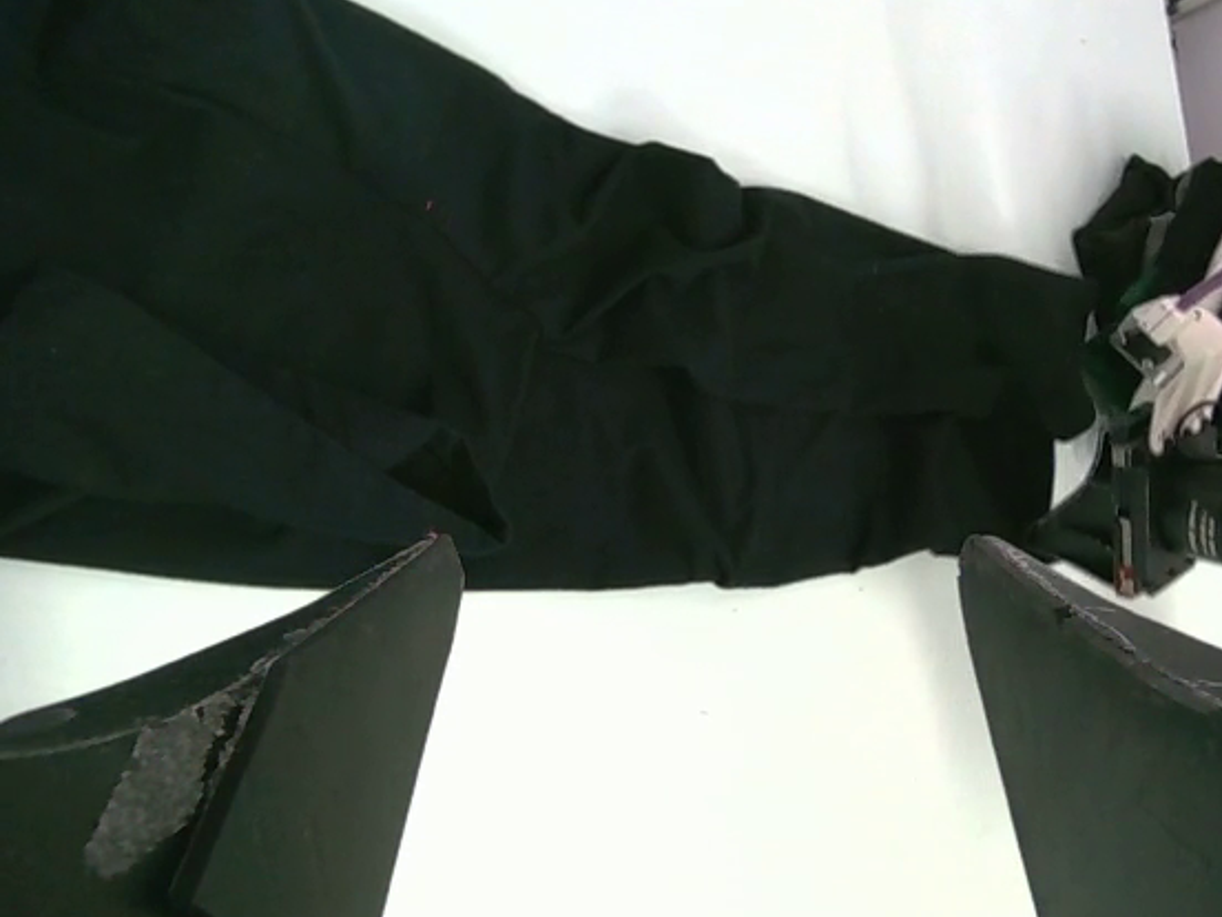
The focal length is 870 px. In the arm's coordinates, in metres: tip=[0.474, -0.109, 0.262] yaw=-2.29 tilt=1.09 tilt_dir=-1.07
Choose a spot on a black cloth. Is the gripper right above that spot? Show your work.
Black cloth: pixel (337, 304)
Spot straight below the gripper: (384, 554)
Offset right in the picture ≈ -0.024 m
Offset up in the picture ≈ 0.097 m
Picture right, in the arm's axes = (cos(yaw), sin(yaw)) = (cos(-2.29), sin(-2.29)) = (-0.659, -0.752)
Picture up, in the arm's axes = (-sin(yaw), cos(yaw)) = (0.752, -0.659)
Move = offset right · picture right + offset up · picture up = -0.024 · (-0.659, -0.752) + 0.097 · (0.752, -0.659) = (0.089, -0.046) m
Goal = tip + move = (0.474, -0.109) + (0.089, -0.046) = (0.563, -0.155) m
Distance to move = √(0.089² + (-0.046)²) = 0.100 m
Lined up (within 0.02 m)? 0.100 ≥ 0.02, so no
